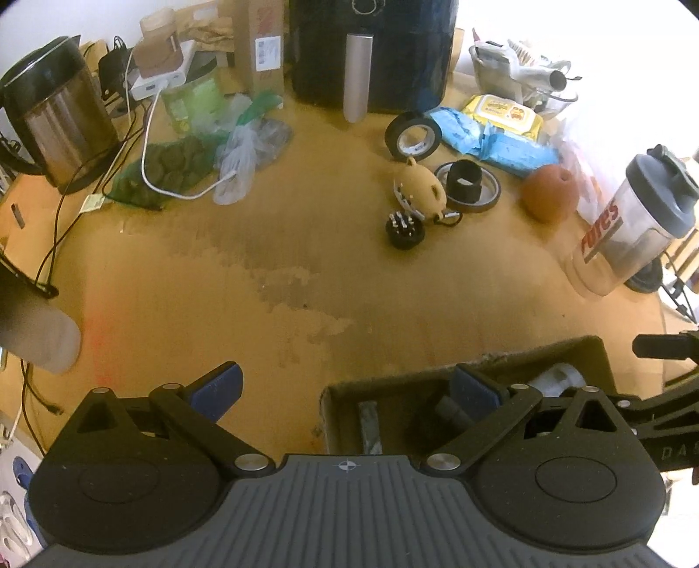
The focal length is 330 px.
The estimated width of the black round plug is 4.3 centimeters.
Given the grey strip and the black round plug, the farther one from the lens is the black round plug.
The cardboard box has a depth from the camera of 22.1 centimeters.
